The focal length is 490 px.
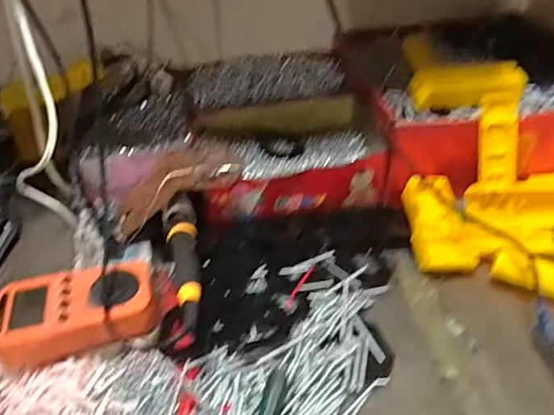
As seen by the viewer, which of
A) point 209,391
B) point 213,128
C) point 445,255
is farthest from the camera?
point 213,128

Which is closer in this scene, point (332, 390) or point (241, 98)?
point (332, 390)

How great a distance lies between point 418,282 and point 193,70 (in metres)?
0.422

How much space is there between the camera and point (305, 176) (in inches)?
20.63

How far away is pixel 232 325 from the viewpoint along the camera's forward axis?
0.430 metres

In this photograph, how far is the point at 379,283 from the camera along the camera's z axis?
48.9cm

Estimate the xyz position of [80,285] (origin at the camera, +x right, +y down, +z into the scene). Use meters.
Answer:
(-0.167, 0.067, 0.419)

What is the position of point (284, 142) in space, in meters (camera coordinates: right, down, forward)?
(0.009, -0.084, 0.636)

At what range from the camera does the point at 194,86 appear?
2.152ft

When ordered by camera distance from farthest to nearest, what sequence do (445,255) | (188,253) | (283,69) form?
(283,69) → (445,255) → (188,253)

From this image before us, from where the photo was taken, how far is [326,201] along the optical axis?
0.538 m

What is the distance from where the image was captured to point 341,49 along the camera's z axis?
692 millimetres

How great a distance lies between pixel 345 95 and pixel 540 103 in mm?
227

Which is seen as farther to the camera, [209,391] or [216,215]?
[216,215]

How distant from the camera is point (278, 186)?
522 millimetres

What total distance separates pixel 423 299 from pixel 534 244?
14.5cm

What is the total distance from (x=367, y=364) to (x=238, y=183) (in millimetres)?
216

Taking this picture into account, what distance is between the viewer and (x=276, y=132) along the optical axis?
637 mm

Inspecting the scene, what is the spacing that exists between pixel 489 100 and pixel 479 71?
56 mm

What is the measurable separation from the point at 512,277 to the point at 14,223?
1.738 ft

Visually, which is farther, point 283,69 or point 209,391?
point 283,69

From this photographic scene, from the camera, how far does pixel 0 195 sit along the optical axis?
54.5 cm

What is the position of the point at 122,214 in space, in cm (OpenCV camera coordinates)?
(-16.0, 0.7, 50.9)
